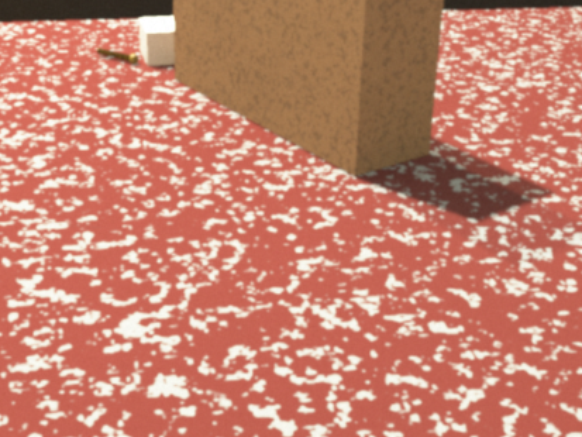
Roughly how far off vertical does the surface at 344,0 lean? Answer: 0°
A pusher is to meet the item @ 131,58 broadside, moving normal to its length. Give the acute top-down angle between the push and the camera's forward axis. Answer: 32°
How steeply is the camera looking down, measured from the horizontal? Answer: 27°
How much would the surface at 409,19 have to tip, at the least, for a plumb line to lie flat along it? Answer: 0°
